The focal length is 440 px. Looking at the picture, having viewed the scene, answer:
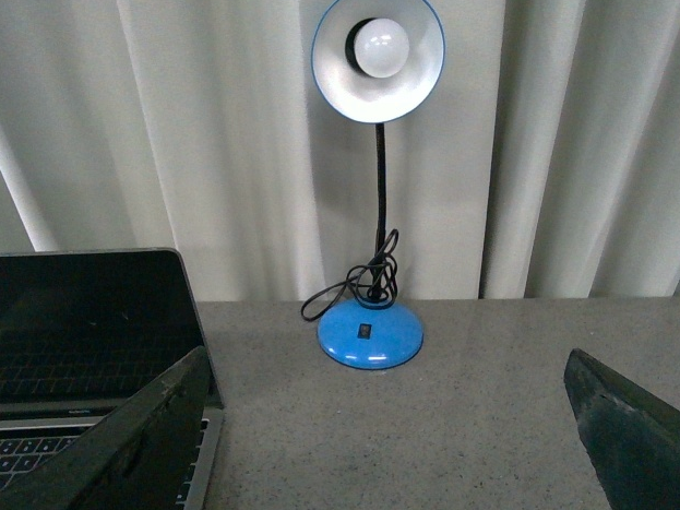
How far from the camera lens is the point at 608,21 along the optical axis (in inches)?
19.12

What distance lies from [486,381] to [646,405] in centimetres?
45.4

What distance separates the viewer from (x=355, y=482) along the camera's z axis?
39.4cm

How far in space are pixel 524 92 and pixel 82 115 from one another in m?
0.546

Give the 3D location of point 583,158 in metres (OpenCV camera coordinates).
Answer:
(0.317, -0.125, 0.561)

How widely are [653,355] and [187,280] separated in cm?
55.9

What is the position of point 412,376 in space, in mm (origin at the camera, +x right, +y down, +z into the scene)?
(85, 143, 510)

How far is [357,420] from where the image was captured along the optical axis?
1.488 ft

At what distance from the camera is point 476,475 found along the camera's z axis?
1.304 feet

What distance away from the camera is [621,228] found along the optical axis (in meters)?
0.620

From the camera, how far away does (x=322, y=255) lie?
608 mm

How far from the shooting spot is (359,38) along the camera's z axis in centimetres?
37.8

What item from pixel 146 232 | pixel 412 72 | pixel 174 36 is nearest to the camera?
pixel 412 72

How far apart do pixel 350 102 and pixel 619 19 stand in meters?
0.333

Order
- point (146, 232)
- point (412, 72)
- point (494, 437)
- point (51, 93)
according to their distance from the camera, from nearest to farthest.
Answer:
point (412, 72), point (494, 437), point (51, 93), point (146, 232)

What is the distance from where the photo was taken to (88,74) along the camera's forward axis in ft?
1.731

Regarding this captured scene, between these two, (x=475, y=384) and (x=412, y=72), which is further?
(x=475, y=384)

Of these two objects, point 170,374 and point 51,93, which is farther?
point 51,93

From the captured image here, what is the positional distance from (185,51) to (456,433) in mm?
503

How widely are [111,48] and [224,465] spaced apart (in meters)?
0.482

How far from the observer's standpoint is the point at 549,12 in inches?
18.13

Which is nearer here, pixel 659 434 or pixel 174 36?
pixel 659 434

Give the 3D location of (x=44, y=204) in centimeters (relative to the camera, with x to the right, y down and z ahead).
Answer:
(-39.3, -6.7, 57.6)
